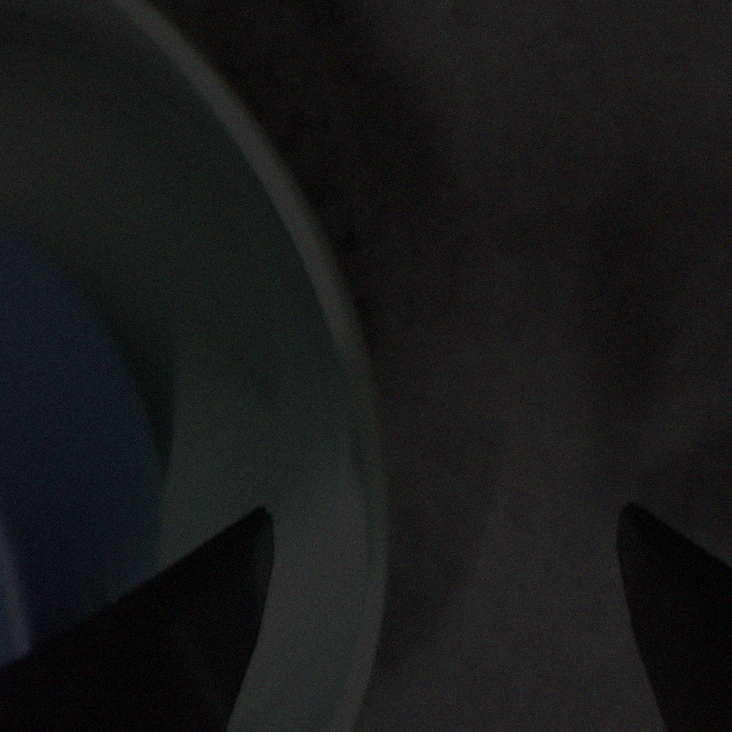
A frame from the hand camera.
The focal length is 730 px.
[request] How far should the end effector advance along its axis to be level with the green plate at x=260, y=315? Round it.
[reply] 3 centimeters.
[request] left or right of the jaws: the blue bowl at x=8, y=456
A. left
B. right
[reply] A
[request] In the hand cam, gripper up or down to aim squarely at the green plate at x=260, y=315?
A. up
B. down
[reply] A
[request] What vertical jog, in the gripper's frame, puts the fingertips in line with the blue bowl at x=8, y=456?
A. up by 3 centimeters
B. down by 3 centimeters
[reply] A
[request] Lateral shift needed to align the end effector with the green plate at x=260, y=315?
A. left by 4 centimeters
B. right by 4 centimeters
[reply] A
